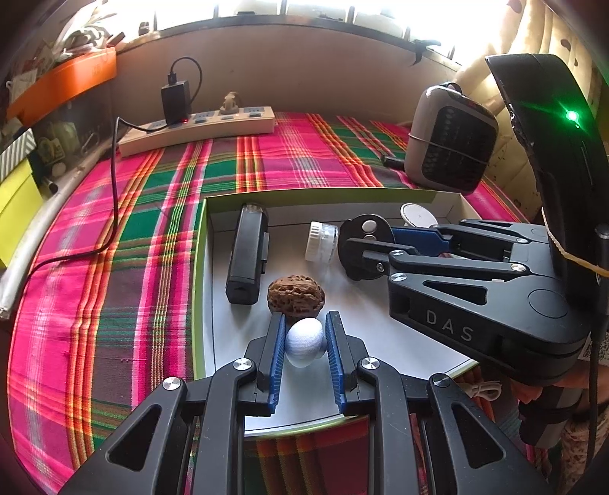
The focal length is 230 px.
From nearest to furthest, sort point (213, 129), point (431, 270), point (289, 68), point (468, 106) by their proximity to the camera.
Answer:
point (431, 270) < point (468, 106) < point (213, 129) < point (289, 68)

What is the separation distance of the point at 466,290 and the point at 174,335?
0.499ft

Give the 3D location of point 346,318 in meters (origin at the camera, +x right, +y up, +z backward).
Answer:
(0.026, -0.037, -0.143)

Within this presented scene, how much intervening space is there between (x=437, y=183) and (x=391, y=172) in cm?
6.1

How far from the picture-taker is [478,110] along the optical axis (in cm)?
17.2

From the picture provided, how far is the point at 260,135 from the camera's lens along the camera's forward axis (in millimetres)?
308

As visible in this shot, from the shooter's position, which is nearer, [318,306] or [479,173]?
[318,306]

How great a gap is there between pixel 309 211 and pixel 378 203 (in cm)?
6.0

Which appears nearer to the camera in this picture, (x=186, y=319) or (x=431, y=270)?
(x=431, y=270)

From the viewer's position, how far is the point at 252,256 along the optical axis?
0.13 meters

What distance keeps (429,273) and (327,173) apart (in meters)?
0.19

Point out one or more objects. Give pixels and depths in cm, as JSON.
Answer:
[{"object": "walnut", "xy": [296, 296], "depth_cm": 12.0}, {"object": "small white ball", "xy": [305, 342], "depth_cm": 10.7}, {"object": "box", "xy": [201, 267], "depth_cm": 12.4}]

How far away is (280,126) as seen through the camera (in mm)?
340

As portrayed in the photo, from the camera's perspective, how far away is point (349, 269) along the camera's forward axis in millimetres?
159

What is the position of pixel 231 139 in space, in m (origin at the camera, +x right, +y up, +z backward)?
(-0.102, 0.168, -0.290)

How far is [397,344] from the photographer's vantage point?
0.440 ft

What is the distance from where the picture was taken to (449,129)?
0.643ft

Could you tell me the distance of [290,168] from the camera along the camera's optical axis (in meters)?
0.25
